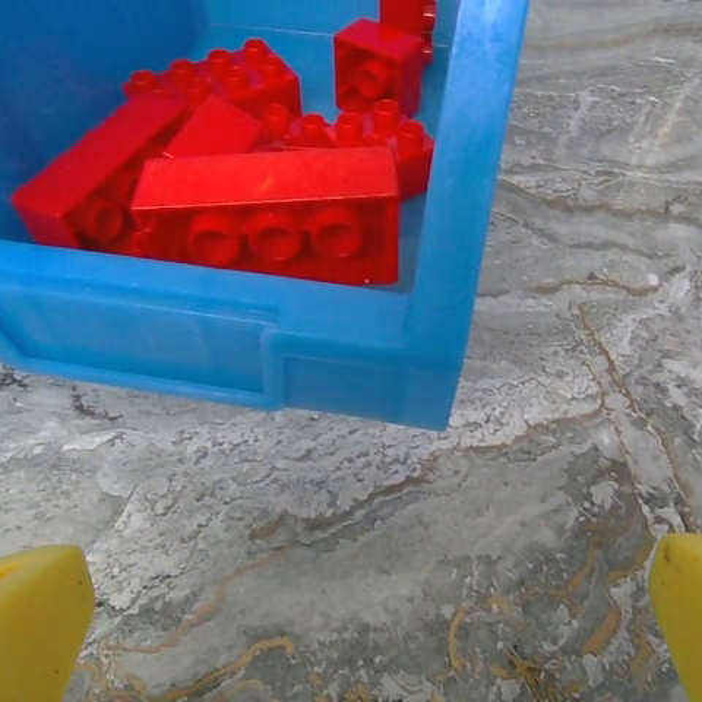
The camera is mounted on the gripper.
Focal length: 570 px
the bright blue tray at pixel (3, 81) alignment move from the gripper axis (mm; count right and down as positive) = [-107, -73]
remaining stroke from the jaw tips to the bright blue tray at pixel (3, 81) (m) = 0.11
